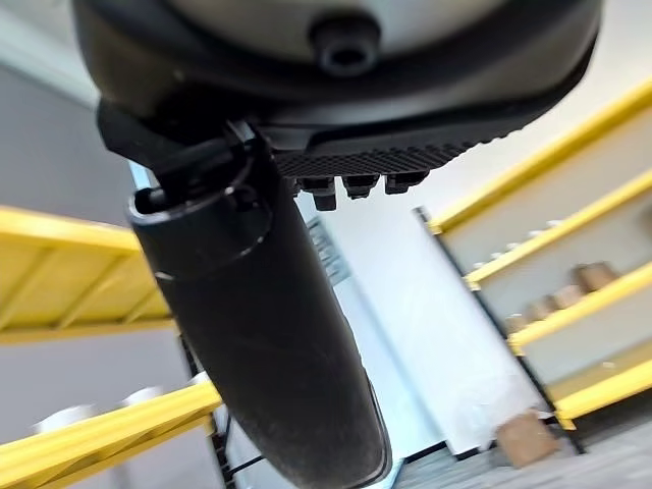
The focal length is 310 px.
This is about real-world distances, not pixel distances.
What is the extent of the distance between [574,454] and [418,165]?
1.77m

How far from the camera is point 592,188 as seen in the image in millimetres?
1482

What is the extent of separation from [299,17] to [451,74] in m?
0.02

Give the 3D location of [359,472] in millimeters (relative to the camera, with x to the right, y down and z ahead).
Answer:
(10, 64, 90)

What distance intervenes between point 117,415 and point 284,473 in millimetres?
568

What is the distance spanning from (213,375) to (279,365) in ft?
0.05

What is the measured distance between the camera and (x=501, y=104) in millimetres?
53

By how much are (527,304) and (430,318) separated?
1.641 ft

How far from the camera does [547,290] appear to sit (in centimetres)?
155.7

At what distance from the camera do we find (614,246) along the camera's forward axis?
1.47 metres

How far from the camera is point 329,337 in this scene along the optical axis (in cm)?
6.7

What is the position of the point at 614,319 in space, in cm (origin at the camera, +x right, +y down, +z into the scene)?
(140.0, 31.7, 148.9)

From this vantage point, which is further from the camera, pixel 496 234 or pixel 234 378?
pixel 496 234

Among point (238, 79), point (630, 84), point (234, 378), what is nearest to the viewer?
point (238, 79)

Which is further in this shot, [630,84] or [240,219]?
[630,84]

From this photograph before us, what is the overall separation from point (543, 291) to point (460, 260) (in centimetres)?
41.2

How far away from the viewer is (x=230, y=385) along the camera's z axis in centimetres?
6.9

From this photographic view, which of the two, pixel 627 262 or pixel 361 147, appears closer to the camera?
pixel 361 147

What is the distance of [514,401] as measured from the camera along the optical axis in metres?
1.60

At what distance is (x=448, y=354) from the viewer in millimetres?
1790

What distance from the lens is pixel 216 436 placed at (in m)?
1.03

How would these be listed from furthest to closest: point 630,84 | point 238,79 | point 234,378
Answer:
point 630,84 → point 234,378 → point 238,79

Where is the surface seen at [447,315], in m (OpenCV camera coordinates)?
(0.714, 0.359, 1.805)
